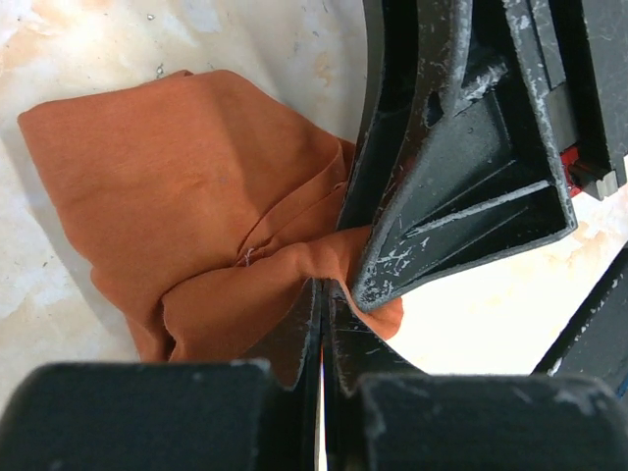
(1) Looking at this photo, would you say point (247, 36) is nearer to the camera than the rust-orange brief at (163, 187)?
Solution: no
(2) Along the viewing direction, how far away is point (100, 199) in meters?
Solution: 0.134
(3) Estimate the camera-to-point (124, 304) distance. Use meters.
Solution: 0.136
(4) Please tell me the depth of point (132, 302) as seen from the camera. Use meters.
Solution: 0.137
